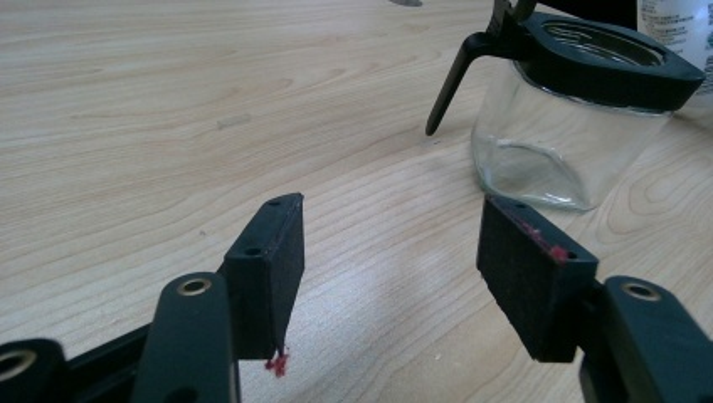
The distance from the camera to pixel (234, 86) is 10.2 in.
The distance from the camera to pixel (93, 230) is 6.1 in.
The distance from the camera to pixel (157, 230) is 6.3 in.
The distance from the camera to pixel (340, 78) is 11.5 in.
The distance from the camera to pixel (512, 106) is 7.1 in.
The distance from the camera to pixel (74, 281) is 5.4 in.
